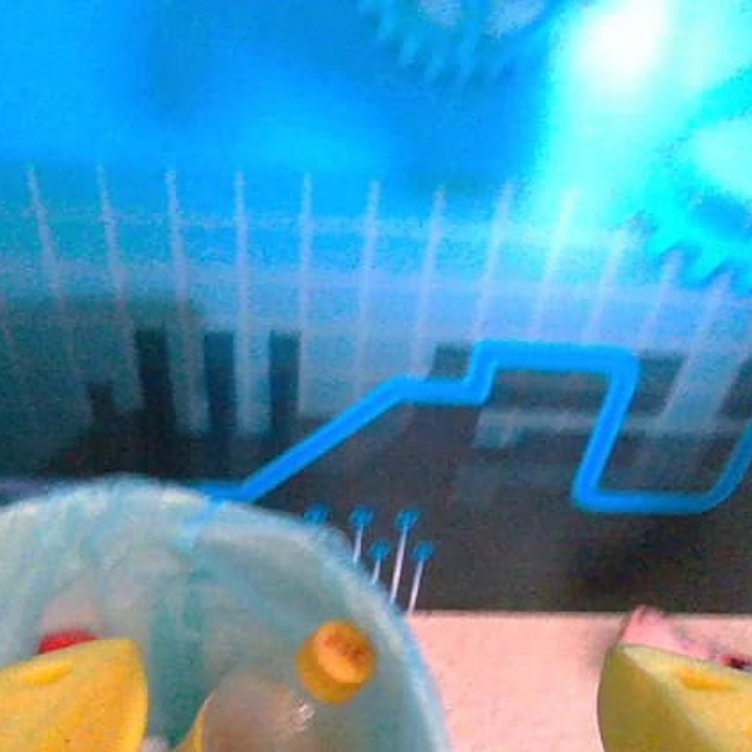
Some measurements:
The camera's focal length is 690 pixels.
How would the gripper need to translate, in its own coordinates, for its tips to touch the yellow-bodied bottle near column 248, row 738 (inches)? Just the number. Count right and down and forward as positive.
Answer: -2.2, 7.6, 5.7
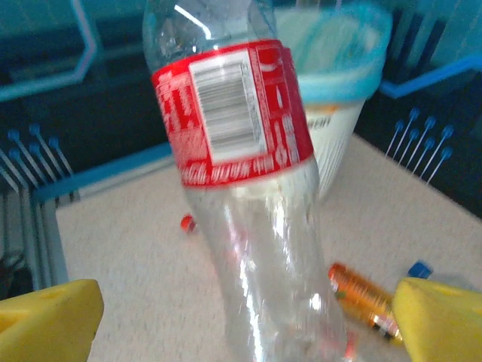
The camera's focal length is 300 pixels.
How would the gripper need to translate, in its own coordinates, for its tips to touch the red label near column 233, row 113 (inches)? Just the number. Use signs: + is right and down and forward.
Answer: -0.2, -1.9, 1.4
